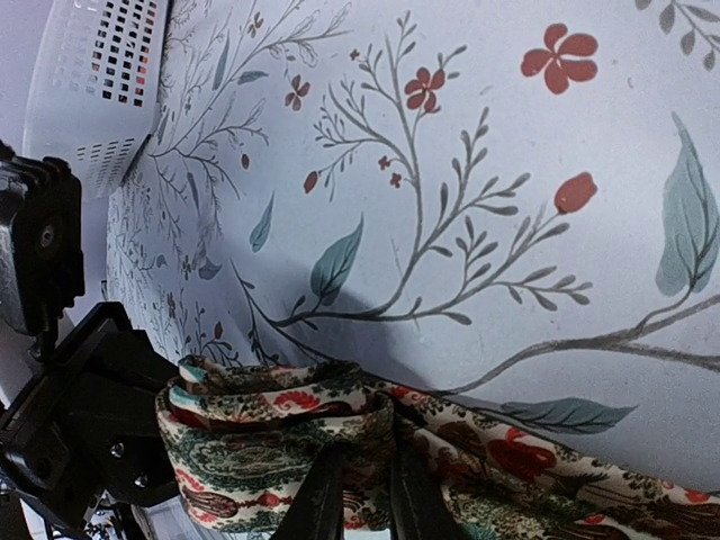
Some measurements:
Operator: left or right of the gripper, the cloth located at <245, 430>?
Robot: Left.
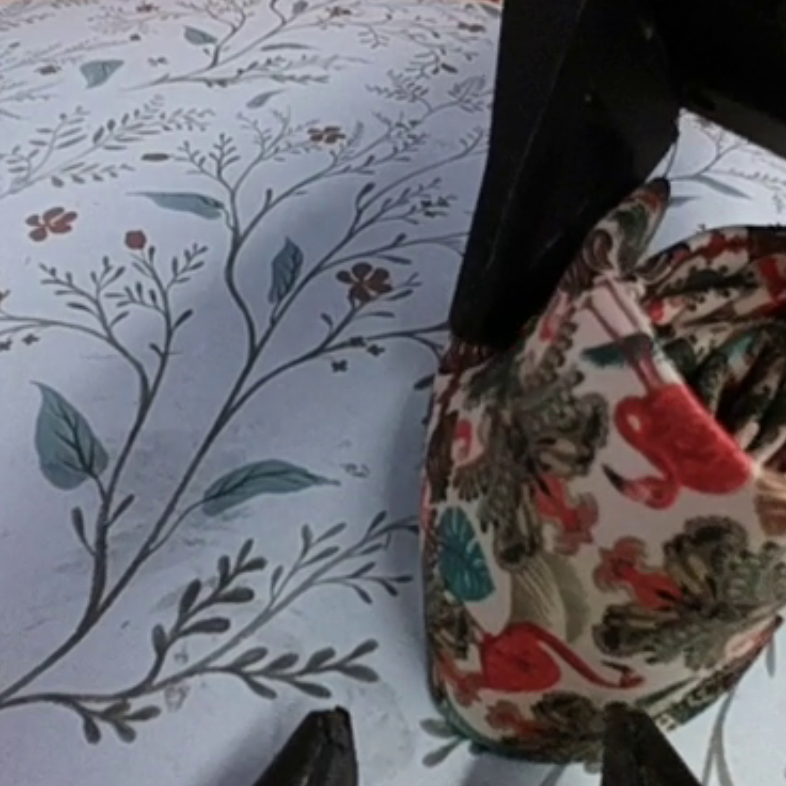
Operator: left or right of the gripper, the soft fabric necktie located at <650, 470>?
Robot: Right.
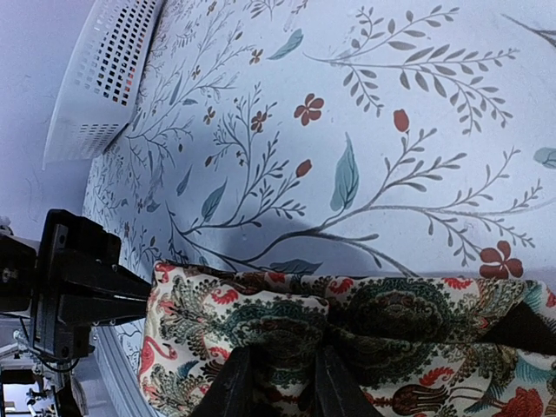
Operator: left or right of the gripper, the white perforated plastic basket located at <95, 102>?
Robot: Left.
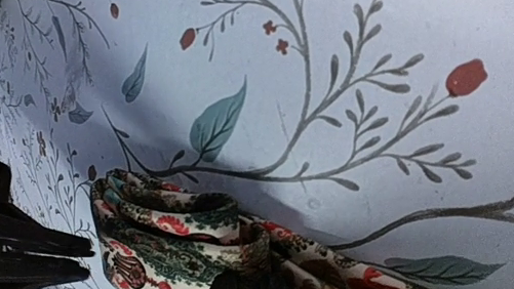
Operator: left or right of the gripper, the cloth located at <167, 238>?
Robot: Left.
